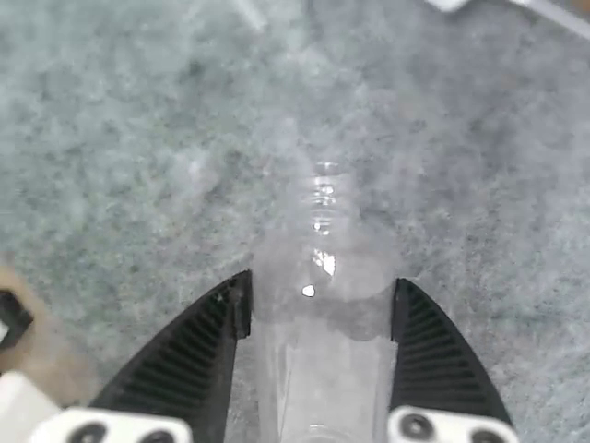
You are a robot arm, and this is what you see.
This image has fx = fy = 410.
1. Camera distance of point (28, 213)?
5.3 inches
2. Camera distance of point (571, 170)?
6.0 inches
3. Camera distance of point (257, 203)?
5.6 inches
4. Camera distance of point (64, 34)?
4.7 inches
